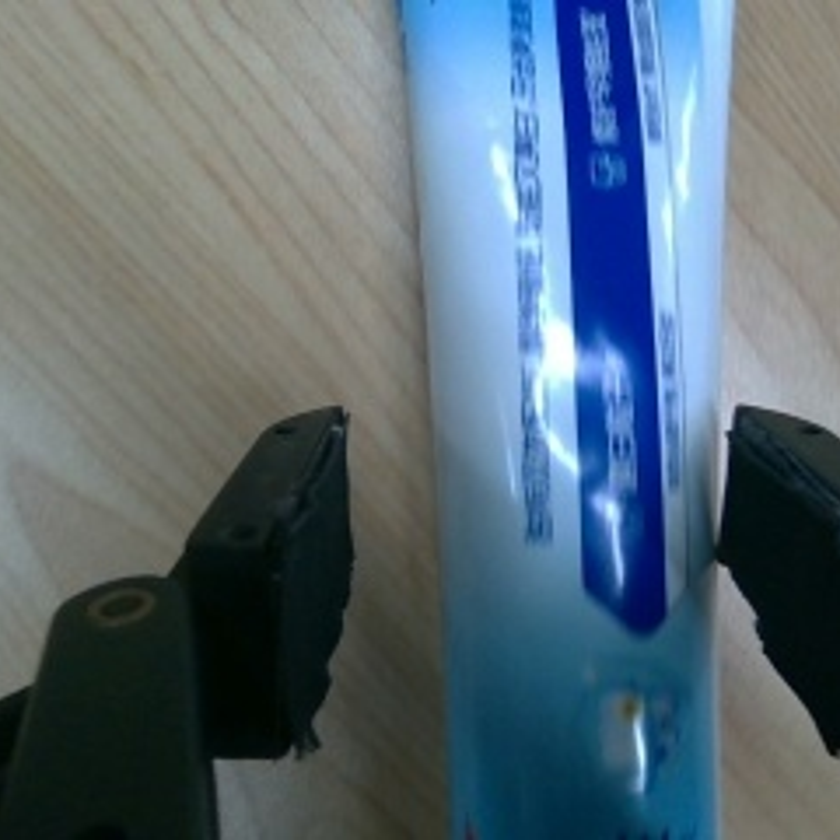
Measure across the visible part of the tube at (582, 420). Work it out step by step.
True size: about 3.5 cm
Opposite edges: (432, 420), (719, 420)
Size in pixels = 719 - 432 = 287 px
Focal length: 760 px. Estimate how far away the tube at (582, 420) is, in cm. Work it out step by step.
Distance from the camera = focal length * true size / size in pixels = 760 * 3.5 / 287 = 9.3 cm
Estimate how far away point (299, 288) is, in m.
0.127
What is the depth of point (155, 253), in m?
0.127
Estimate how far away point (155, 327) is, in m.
0.127
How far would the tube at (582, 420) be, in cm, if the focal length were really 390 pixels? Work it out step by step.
Distance from the camera = focal length * true size / size in pixels = 390 * 3.5 / 287 = 4.8 cm
